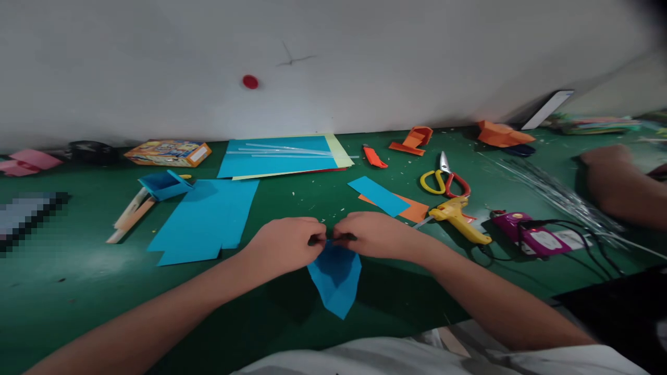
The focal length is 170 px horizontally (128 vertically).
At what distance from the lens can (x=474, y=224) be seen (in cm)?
34.1

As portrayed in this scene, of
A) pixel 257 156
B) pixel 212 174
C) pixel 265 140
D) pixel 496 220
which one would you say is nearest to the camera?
pixel 496 220

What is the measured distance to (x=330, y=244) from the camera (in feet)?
0.899

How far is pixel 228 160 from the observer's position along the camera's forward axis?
1.459 ft

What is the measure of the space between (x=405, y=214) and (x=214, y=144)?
0.578 m

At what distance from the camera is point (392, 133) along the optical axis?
1.972 ft

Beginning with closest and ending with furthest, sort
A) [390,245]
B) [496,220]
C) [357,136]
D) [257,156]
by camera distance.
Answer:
[390,245] → [496,220] → [257,156] → [357,136]

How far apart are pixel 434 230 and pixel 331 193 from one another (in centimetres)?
23.2

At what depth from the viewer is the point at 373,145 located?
53.7 centimetres

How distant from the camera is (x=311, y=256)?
8.20 inches

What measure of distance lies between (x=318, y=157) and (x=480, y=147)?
1.776 feet

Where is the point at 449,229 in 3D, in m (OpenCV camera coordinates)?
(0.241, 0.106, 0.330)

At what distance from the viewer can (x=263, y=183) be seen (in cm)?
39.7

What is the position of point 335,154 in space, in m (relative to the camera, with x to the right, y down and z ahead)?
(0.023, -0.135, 0.483)

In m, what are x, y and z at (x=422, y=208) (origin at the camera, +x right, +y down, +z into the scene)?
(0.207, 0.055, 0.363)

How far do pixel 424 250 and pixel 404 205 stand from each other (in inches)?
7.25

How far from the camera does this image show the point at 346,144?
52.7cm

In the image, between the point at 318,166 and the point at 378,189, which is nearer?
the point at 378,189

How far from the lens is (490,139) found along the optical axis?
549mm

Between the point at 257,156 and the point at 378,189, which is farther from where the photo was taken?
the point at 257,156

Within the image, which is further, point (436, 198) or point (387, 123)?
point (387, 123)

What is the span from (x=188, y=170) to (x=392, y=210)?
20.35 inches

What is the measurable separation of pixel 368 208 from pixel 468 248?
198 millimetres
